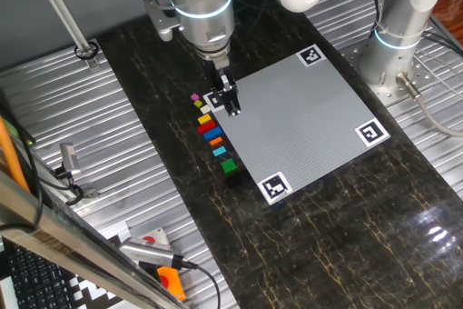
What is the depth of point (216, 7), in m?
0.68
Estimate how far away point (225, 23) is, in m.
0.72
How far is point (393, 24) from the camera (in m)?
1.02
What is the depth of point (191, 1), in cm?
65.0
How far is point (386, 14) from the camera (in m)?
1.02
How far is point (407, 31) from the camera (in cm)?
102.6
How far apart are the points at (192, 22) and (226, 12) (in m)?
0.06
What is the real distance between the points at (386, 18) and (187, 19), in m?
0.53
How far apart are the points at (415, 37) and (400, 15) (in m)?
0.09
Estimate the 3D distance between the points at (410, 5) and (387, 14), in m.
0.07
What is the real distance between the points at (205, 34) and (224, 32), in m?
0.04
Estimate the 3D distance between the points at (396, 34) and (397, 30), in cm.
1.5
